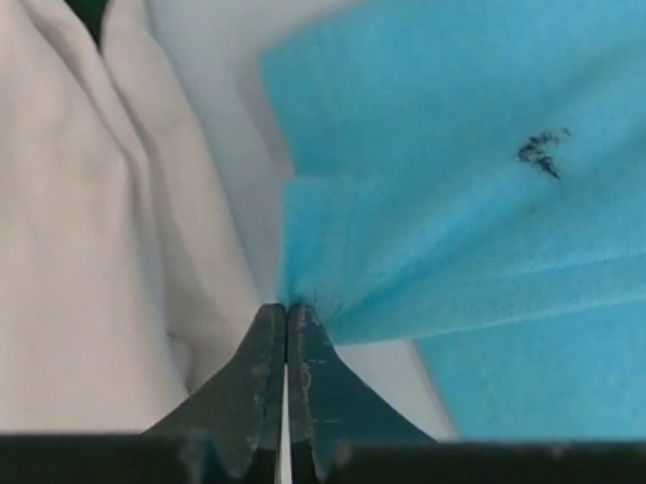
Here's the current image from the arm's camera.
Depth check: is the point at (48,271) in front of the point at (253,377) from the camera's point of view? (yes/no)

No.

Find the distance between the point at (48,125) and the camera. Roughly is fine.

190 millimeters.

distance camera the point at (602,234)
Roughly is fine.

174 millimeters.

